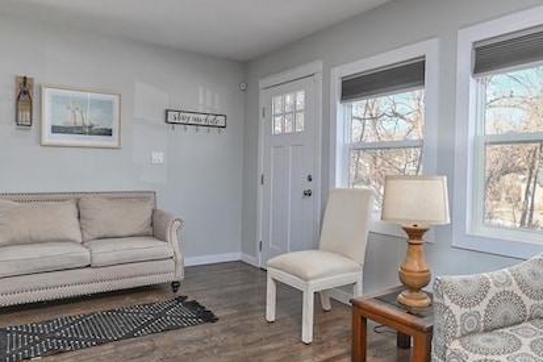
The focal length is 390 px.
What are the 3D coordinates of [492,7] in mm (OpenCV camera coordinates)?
(1359, -1067, 2341)

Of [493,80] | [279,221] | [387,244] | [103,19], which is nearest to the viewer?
[493,80]

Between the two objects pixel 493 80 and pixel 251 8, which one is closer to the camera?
pixel 493 80

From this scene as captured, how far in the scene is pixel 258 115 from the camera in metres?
4.61

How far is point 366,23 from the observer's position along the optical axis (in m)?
3.22

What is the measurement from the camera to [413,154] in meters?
2.95

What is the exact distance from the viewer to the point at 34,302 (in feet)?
10.4

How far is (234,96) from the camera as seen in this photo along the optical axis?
4822mm

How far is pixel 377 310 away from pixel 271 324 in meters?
0.98

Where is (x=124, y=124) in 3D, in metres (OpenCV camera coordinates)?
(-1.52, -0.59, 4.16)

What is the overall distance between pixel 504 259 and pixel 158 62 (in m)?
3.75

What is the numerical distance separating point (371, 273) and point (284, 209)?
1281mm

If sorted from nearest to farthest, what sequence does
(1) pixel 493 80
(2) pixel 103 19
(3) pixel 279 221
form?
(1) pixel 493 80 < (2) pixel 103 19 < (3) pixel 279 221

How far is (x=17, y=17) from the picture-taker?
12.0 feet

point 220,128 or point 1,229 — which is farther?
point 220,128

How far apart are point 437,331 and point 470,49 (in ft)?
5.76

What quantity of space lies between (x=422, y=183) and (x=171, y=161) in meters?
3.02

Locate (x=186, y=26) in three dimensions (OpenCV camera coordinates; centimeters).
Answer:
(-80, -145, 373)

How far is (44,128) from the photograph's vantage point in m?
3.79

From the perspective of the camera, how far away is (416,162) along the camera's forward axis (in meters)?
2.93

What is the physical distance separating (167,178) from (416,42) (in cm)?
291

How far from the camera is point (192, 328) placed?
2.79 meters
